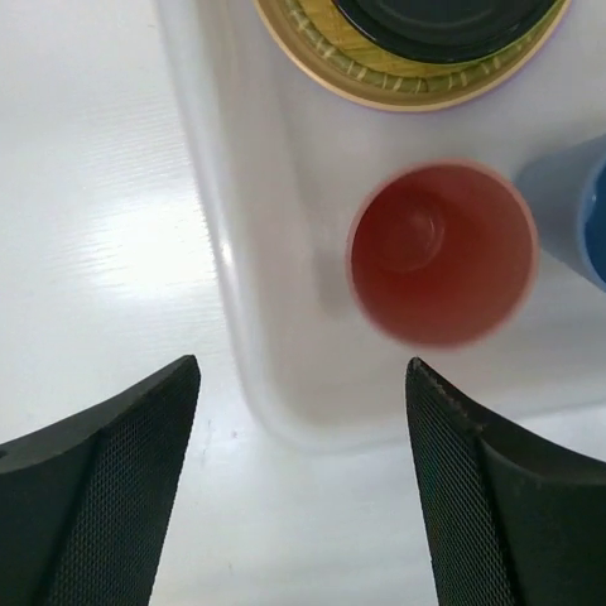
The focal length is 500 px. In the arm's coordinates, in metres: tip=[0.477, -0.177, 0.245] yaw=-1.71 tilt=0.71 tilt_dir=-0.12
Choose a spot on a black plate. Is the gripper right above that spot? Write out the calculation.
Black plate: at (422, 30)
Where the gripper would land: (317, 279)
Error right in the picture ≈ 0.060 m
Error up in the picture ≈ 0.149 m
Picture right, in the arm's axes = (cos(yaw), sin(yaw)) = (cos(-1.71), sin(-1.71)) = (-0.139, -0.990)
Picture up, in the arm's axes = (-sin(yaw), cos(yaw)) = (0.990, -0.139)
Move = error right × picture right + error up × picture up = 0.060 × (-0.139, -0.990) + 0.149 × (0.990, -0.139) = (0.139, -0.080) m
Goal = tip + move = (0.477, -0.177) + (0.139, -0.080) = (0.616, -0.257) m
Distance to move = √(0.139² + (-0.080)²) = 0.160 m
Lined up (within 0.02 m)? 0.160 ≥ 0.02, so no
